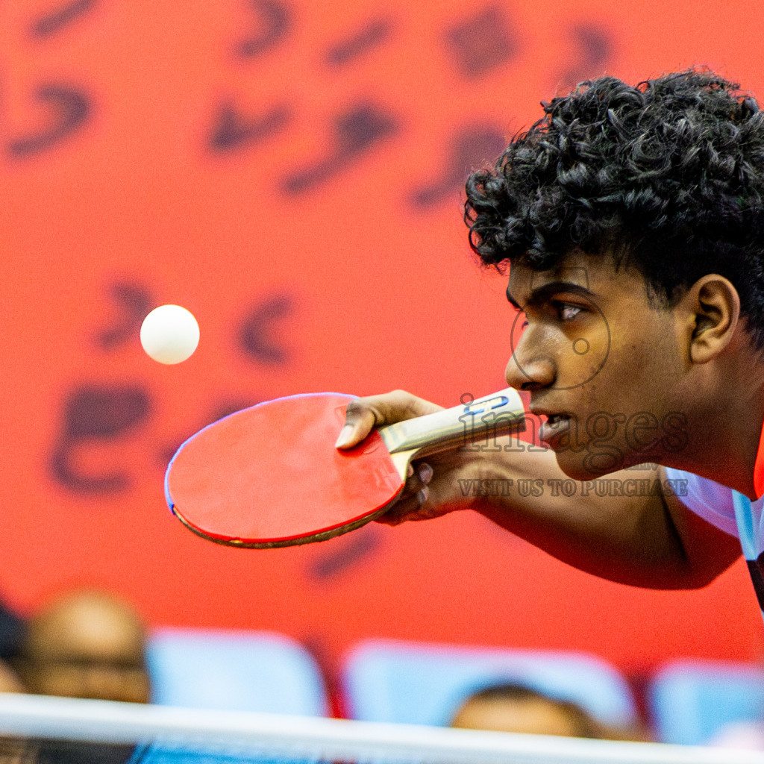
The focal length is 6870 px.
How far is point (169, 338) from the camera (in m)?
5.298
